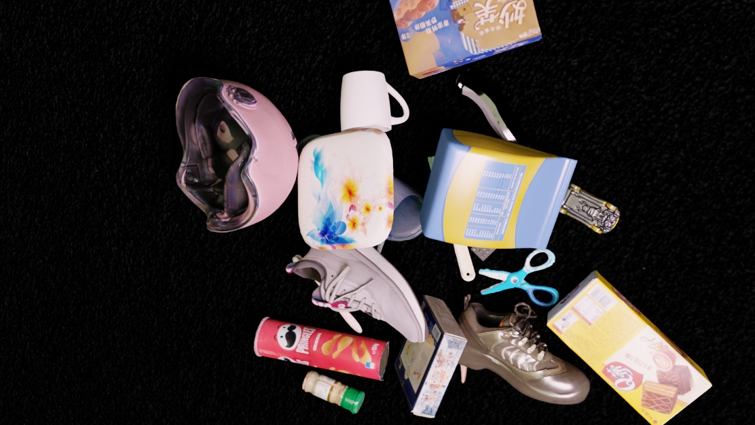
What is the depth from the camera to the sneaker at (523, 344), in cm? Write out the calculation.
Opposite edges: (460, 357), (590, 389)
Actual span across the line of sight ≈ 21.2 cm
Span in pixels = sqrt((590 - 460)^2 + (389 - 357)^2) = 134 px
Focal length ≈ 620 px
Depth = focal length * actual span / span in pixels = 620 * 21.2 / 134 = 98.1 cm
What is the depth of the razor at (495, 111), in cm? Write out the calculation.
Opposite edges: (461, 70), (526, 145)
Actual span across the line of sight ≈ 15.4 cm
Span in pixels = sqrt((526 - 461)^2 + (145 - 70)^2) = 99 px
Depth = focal length * actual span / span in pixels = 620 * 15.4 / 99 = 96.4 cm
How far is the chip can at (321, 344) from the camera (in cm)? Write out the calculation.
Opposite edges: (255, 335), (387, 361)
Actual span across the line of sight ≈ 23.7 cm
Span in pixels = sqrt((387 - 255)^2 + (361 - 335)^2) = 135 px
Depth = focal length * actual span / span in pixels = 620 * 23.7 / 135 = 108.8 cm
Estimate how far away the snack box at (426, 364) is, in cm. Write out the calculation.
Opposite edges: (452, 314), (410, 411)
Actual span across the line of sight ≈ 17.2 cm
Span in pixels = sqrt((452 - 410)^2 + (411 - 314)^2) = 106 px
Depth = focal length * actual span / span in pixels = 620 * 17.2 / 106 = 100.6 cm
